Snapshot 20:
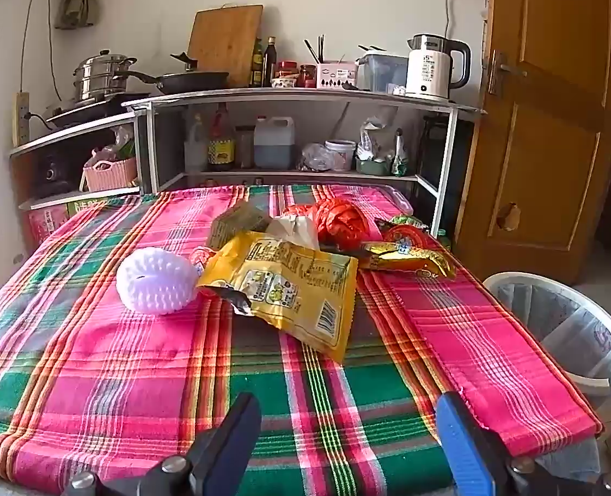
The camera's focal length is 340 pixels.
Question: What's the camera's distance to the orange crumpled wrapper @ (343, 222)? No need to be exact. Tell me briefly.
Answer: Around 13 inches.

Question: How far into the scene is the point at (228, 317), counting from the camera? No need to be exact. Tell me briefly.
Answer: Depth: 10 inches.

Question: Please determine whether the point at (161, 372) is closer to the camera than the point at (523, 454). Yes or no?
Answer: no

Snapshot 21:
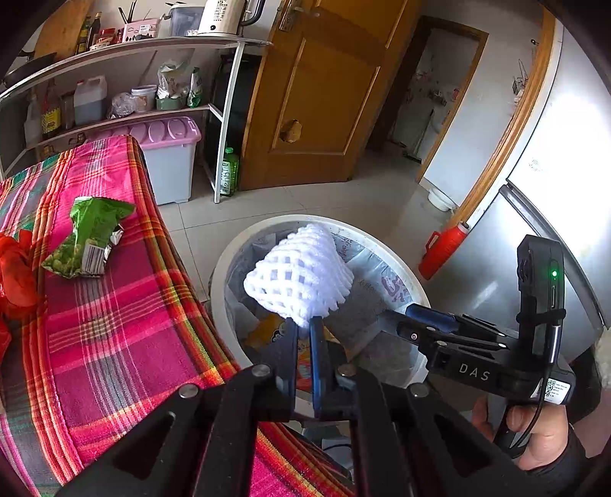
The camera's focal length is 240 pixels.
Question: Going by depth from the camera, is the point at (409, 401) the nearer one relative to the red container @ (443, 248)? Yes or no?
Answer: yes

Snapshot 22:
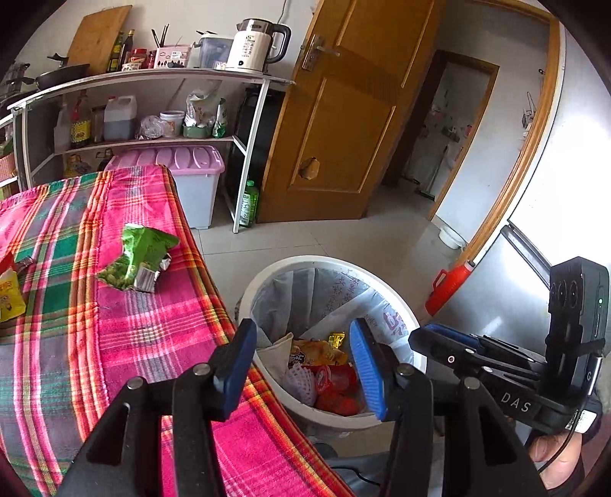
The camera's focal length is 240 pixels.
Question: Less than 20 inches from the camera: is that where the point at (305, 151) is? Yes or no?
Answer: no

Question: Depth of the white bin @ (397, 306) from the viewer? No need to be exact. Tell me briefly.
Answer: Roughly 13 inches.

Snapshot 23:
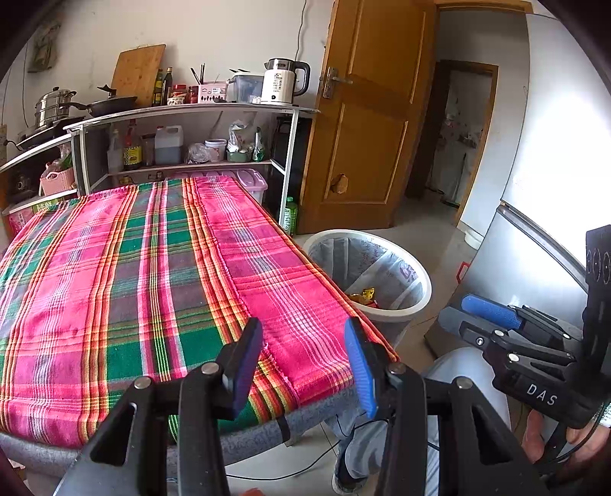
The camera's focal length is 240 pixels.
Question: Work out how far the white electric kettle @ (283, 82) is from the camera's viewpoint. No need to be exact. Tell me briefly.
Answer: 31 inches.

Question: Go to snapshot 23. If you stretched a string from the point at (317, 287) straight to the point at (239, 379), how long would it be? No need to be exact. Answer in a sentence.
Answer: I get 8 inches.

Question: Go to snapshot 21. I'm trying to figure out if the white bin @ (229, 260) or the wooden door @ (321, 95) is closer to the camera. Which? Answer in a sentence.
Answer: The white bin is nearer the lens.

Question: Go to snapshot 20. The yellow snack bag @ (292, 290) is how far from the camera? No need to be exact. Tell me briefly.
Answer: Somewhere near 9 inches.

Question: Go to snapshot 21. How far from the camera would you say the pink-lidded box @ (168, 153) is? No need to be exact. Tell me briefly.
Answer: 28 inches from the camera.

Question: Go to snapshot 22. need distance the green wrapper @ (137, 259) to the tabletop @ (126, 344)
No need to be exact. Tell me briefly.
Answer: Best guess: 3 inches.

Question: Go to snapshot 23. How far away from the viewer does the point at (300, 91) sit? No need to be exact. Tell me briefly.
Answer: Maybe 34 inches.

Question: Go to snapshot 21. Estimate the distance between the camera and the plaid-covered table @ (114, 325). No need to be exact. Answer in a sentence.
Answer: It's roughly 4 inches from the lens.

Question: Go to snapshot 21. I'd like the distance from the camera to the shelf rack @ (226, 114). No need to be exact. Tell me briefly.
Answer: 28 inches, roughly.

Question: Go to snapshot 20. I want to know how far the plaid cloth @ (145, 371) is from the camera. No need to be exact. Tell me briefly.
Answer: Somewhere near 8 inches.

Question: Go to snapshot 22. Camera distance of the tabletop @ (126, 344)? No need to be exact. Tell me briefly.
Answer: Somewhere near 5 inches.

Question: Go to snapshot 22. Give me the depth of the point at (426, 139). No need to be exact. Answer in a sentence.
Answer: The camera is 98 inches from the point at (426, 139).

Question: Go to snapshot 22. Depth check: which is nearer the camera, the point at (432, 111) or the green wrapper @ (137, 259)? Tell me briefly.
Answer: Going with the green wrapper @ (137, 259).

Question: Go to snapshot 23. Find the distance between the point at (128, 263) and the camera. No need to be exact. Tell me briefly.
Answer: 10 inches.

